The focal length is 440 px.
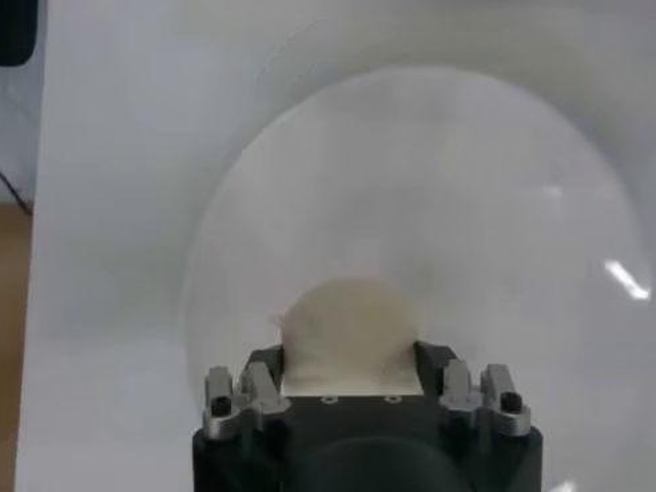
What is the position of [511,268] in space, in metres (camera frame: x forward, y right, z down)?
(0.303, 0.127, 0.015)

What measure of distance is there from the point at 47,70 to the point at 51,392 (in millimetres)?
193

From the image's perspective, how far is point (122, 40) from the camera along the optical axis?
267 millimetres

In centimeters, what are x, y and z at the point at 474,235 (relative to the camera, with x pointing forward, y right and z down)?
(29.9, 10.0, -0.7)

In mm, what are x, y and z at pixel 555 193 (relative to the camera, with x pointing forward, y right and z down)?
(297, 154, -36)

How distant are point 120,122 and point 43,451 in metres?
0.20

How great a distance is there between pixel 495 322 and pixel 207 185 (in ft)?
0.70

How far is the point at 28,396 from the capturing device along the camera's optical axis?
0.858 ft

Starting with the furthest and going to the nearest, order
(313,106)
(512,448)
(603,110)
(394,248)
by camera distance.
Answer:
(603,110)
(394,248)
(313,106)
(512,448)

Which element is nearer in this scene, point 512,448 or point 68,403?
point 512,448

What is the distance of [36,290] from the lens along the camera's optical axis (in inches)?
10.31

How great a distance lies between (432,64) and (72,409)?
1.047 ft

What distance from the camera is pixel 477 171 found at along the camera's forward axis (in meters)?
0.29

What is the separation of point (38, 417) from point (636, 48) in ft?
1.57

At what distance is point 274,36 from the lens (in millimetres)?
281

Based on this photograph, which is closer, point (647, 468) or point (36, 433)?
point (36, 433)

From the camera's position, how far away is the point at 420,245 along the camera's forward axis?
293 millimetres

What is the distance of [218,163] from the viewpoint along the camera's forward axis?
0.28m

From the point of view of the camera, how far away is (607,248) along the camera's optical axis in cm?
29.7

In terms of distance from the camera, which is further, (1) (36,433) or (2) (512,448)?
(1) (36,433)

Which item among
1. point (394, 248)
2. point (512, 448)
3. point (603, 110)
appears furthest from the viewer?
point (603, 110)

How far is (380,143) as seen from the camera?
10.96 inches

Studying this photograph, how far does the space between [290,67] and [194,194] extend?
102mm
